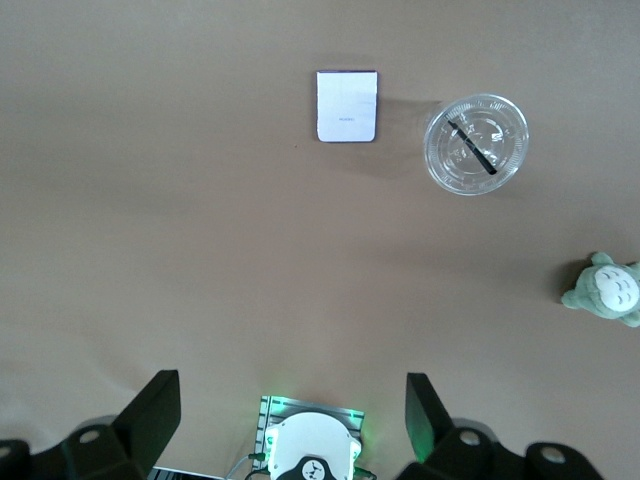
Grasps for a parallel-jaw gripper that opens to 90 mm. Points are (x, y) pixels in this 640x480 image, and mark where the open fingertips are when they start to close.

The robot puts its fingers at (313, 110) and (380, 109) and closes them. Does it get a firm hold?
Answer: Yes

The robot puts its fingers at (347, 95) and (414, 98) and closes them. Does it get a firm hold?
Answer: No

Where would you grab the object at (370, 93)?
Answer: [[311, 108], [381, 106]]

